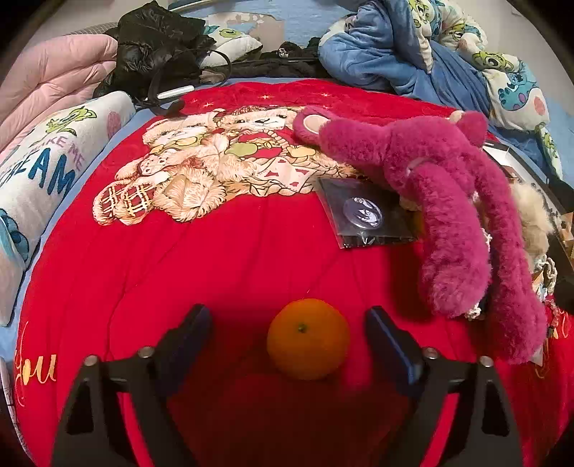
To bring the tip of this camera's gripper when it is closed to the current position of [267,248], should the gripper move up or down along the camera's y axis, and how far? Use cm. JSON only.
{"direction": "up", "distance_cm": 3.3}

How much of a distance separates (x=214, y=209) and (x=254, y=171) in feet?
0.195

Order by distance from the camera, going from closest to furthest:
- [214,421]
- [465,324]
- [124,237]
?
[214,421], [465,324], [124,237]

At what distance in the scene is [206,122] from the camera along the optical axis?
0.946 feet

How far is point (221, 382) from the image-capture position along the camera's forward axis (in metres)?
0.089

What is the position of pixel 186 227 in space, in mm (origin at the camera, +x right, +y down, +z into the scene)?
(-73, -13, 147)

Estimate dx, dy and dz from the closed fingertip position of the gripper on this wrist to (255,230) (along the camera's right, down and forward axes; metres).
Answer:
(-0.021, -0.046, 0.016)

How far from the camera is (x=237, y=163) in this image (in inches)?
7.89

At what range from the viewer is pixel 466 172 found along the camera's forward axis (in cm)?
9.7

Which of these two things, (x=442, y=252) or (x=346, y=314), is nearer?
(x=442, y=252)

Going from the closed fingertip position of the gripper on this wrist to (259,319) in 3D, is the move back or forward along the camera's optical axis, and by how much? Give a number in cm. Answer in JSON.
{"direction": "back", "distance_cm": 2.0}

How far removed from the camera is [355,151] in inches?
5.13

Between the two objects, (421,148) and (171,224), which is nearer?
(421,148)

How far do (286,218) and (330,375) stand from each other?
4.13 inches

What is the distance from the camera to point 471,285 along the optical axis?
70 mm

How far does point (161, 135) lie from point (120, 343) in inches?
12.03

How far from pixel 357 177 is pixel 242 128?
6.75 inches

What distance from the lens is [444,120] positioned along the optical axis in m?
0.108

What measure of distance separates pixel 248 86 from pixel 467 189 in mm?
509

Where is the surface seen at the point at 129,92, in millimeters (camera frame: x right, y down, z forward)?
(-510, -495, 435)

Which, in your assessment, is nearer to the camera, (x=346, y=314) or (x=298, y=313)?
(x=298, y=313)

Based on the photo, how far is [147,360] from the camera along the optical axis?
0.061m

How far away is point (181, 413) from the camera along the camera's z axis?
75mm

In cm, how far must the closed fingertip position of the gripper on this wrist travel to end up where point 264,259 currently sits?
3.0

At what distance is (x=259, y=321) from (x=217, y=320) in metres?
0.023

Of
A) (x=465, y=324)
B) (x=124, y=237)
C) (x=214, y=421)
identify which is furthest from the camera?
(x=124, y=237)

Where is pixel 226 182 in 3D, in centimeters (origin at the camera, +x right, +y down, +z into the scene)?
(-5.3, -5.5, 18.0)
